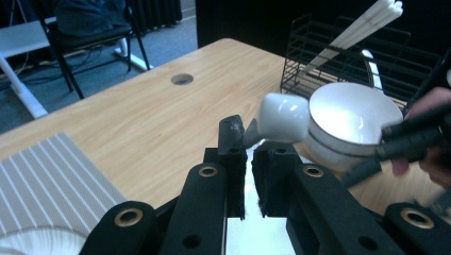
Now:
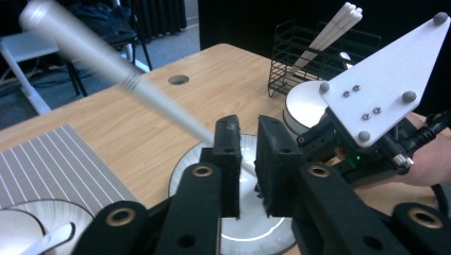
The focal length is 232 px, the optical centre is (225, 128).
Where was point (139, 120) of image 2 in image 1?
[142, 126]
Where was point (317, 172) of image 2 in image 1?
on the gripper
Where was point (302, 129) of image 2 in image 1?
[330, 139]
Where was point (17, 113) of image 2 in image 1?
[8, 111]
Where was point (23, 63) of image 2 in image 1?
[12, 58]
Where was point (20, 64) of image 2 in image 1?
[9, 59]
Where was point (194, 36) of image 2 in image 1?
[190, 29]
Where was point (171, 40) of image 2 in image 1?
[167, 33]
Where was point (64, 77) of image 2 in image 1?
[56, 72]
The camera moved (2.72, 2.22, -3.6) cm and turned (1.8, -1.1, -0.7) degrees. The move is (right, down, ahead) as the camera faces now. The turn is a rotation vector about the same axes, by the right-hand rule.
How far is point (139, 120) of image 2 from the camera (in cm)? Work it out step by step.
Same point in image 1: (142, 126)
Lens distortion: small
Without the rotation = (142, 126) rotated by (-1.8, 1.1, 0.7) degrees = (147, 132)
Parallax in y = 132 - 120 = 12 px
Pixels from centre = 132 - 128 = 4 px
Depth = (focal length * move down - pixels from centre * move ahead) / parallax = (232 * 2.22 - 4 * (-3.6)) / 12 = (515.04 - (-14.4)) / 12 = 529.44 / 12 = 44.1 cm
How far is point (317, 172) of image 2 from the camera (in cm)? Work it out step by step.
Same point in image 1: it moves with the camera, so can't triangulate
Depth by eye ≈ 7.0 cm
